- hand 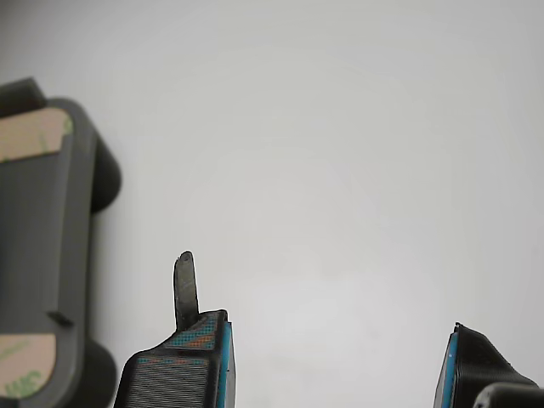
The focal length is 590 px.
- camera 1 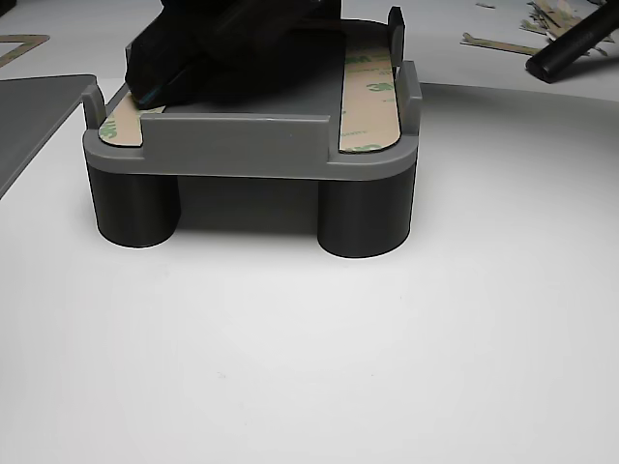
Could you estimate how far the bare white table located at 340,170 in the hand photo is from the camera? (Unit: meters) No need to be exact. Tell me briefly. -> 0.30 m.
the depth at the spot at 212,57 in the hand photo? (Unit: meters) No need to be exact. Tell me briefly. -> The camera is 0.35 m from the spot at 212,57 in the hand photo.
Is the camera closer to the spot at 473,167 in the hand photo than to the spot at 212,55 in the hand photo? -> yep
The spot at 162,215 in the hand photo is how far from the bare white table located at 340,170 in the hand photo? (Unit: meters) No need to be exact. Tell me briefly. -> They're about 0.10 m apart.
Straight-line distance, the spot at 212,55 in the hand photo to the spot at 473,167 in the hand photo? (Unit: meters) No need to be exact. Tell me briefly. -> They're about 0.17 m apart.
